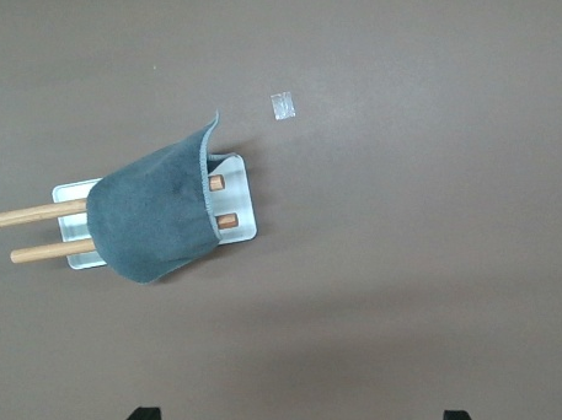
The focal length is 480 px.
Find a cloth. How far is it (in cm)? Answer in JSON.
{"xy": [151, 221], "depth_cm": 45.4}
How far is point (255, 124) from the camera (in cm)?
58.1
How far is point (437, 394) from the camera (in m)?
0.614
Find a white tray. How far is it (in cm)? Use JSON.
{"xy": [234, 199], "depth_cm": 58.7}
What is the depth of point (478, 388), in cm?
61.3
